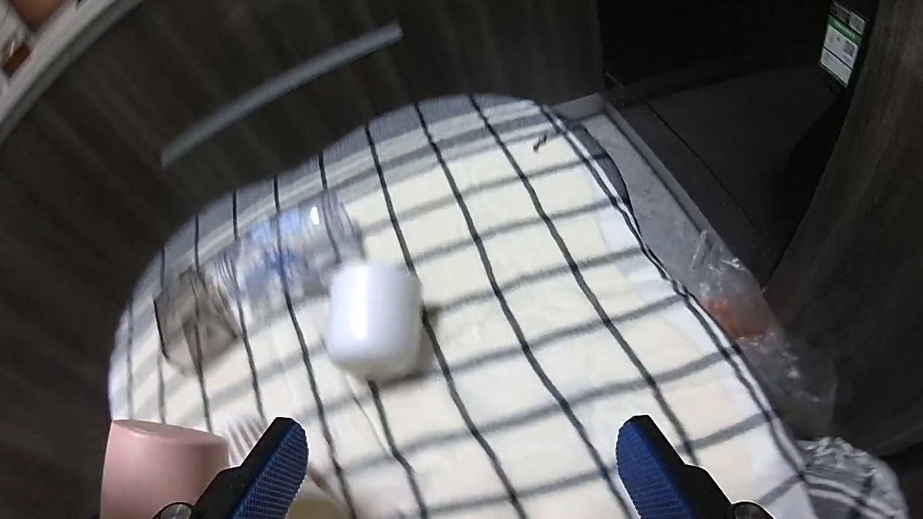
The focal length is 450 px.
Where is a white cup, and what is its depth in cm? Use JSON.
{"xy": [375, 298], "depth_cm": 28.8}
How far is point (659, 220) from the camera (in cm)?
81.4
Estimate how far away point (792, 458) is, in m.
0.211
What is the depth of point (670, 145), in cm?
76.1
